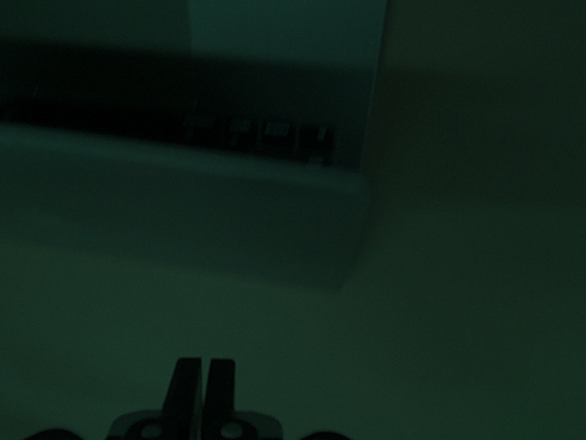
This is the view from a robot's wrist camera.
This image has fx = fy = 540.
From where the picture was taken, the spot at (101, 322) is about 41.3 cm away.
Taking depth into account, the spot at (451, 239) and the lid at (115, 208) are 19.7 cm apart.
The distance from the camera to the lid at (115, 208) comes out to 31.8 cm.
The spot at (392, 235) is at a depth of 31.0 cm.
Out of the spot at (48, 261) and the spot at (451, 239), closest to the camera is the spot at (451, 239).
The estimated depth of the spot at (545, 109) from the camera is 24.7 cm.
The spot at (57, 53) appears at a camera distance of 24.9 cm.
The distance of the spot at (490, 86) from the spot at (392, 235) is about 10.1 cm.
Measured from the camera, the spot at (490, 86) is 24.3 cm away.
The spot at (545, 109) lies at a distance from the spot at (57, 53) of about 23.0 cm.
